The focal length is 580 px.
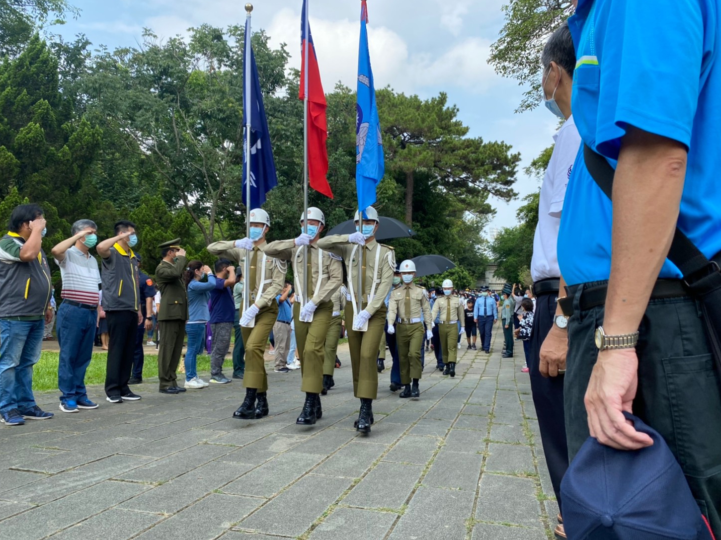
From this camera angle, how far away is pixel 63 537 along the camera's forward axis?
2847 mm

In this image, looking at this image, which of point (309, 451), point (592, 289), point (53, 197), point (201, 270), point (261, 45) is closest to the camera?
point (592, 289)

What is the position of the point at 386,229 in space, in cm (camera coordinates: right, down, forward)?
(52, -82, 1177)

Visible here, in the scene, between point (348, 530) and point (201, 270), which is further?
point (201, 270)

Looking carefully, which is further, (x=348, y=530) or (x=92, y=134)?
(x=92, y=134)

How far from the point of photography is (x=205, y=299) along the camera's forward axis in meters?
9.73

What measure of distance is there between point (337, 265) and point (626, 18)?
213 inches

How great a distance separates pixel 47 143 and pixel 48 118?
46.1 inches

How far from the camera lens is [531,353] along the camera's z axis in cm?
305

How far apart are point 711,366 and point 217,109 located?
92.2ft

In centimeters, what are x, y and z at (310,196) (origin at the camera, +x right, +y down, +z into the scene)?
(-246, -361, 2875)

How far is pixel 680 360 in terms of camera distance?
1.24m

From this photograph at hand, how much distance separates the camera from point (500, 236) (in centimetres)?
7713

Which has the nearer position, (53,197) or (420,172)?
(53,197)

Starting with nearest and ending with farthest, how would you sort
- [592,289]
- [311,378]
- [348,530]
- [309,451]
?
1. [592,289]
2. [348,530]
3. [309,451]
4. [311,378]

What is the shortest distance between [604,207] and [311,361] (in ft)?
15.5

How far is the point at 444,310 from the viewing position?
517 inches

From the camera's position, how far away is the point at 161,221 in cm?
2209

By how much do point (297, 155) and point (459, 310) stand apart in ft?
53.0

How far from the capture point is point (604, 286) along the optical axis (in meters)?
1.41

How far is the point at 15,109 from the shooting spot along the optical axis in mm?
20451

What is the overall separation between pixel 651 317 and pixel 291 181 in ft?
92.3

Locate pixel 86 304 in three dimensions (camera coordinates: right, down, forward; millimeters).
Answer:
(-3146, 394, 6678)
